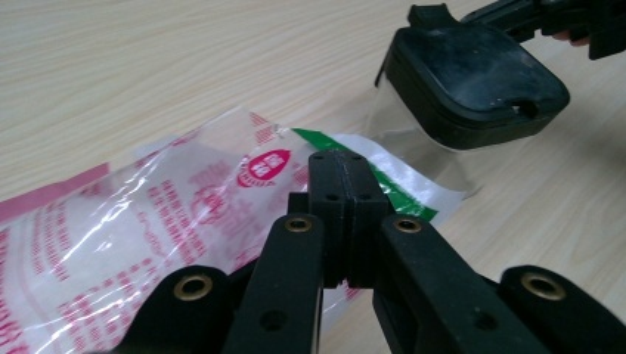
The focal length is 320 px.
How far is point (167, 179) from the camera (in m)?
0.139
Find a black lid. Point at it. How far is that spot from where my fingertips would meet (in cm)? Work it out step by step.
Where the fingertips would meet: at (341, 182), depth ≈ 11.2 cm
Black lid: at (482, 93), depth ≈ 14.3 cm
Ahead = object depth - fingertip depth = 14.3 - 11.2 = 3.1 cm
Right of the fingertips ≈ 6.6 cm
Down from the fingertips ≈ -3.9 cm
Distance = √(ahead² + right² + down²) = √(3.1² + 6.6² + (-3.9)²) = 8.3 cm
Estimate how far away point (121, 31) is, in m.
0.288
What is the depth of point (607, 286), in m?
0.193
